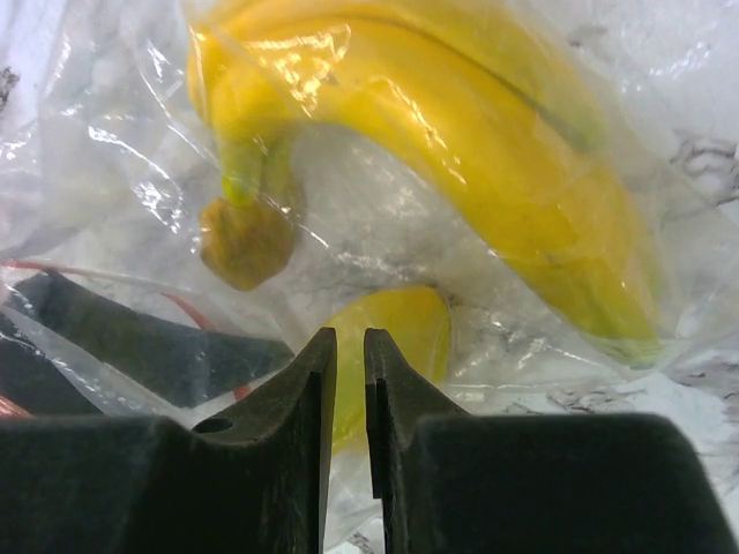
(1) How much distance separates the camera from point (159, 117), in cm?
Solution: 24.1 centimetres
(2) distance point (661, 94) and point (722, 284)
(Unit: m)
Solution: 0.067 metres
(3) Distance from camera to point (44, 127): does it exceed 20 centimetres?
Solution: yes
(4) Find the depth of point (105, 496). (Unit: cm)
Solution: 3.0 centimetres
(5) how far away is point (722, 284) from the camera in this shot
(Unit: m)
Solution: 0.152 metres
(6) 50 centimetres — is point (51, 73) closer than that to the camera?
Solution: yes
